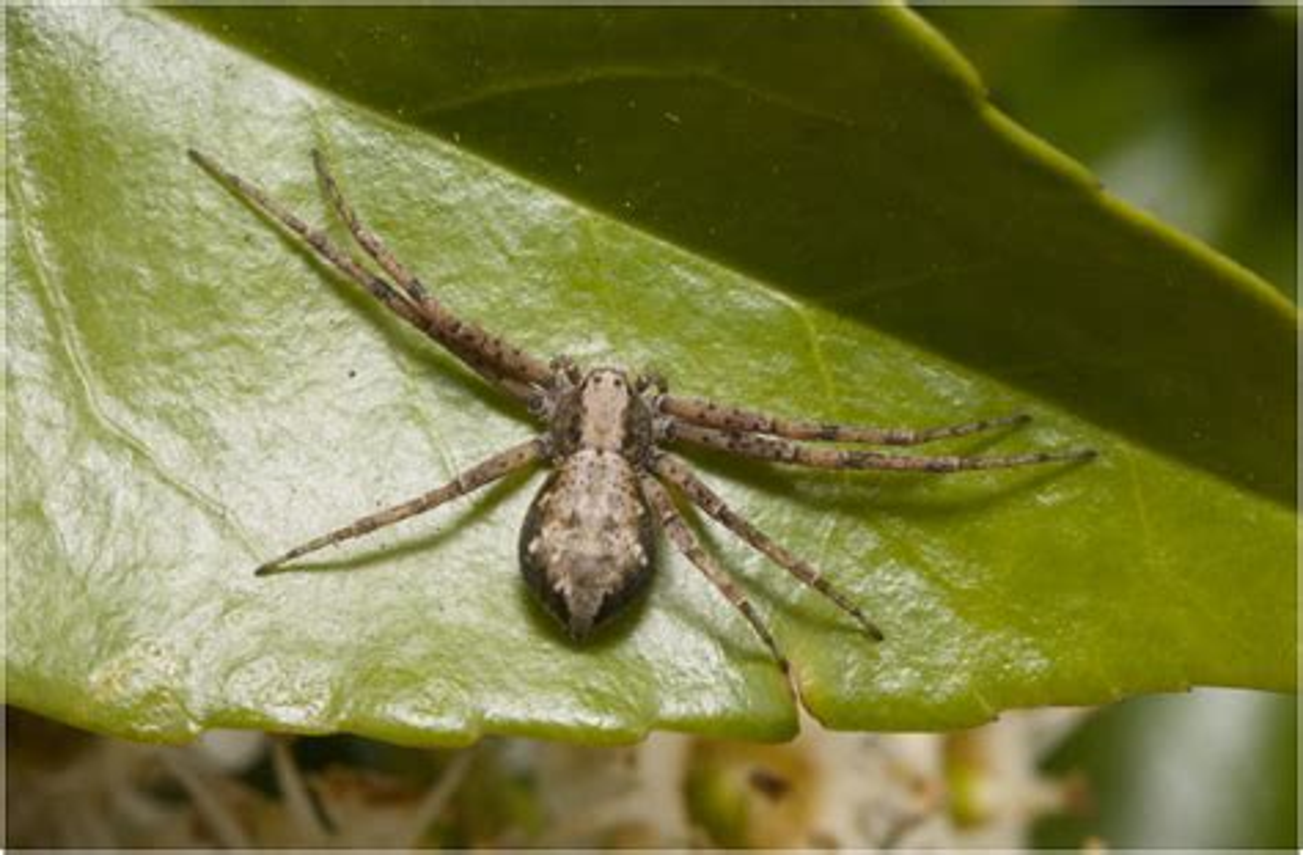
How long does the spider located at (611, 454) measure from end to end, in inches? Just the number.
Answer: 0.9
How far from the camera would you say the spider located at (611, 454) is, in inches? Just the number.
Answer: 2.8
